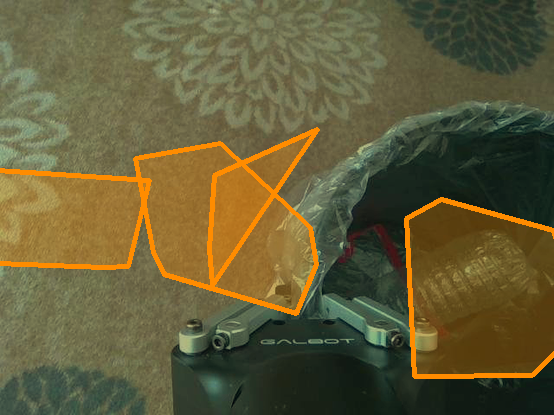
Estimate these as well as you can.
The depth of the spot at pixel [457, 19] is 70.6 cm.
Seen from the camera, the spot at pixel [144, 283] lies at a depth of 41.7 cm.
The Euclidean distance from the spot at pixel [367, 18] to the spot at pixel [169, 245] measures 56.1 cm.
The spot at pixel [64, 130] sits 45.4 cm from the camera.
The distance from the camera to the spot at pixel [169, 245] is 43.7 cm.
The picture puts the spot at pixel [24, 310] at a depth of 38.0 cm.
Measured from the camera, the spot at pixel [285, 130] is 53.0 cm away.
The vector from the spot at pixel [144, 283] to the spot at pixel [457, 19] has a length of 78.3 cm.
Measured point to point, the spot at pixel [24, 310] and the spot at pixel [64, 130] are 23.3 cm apart.
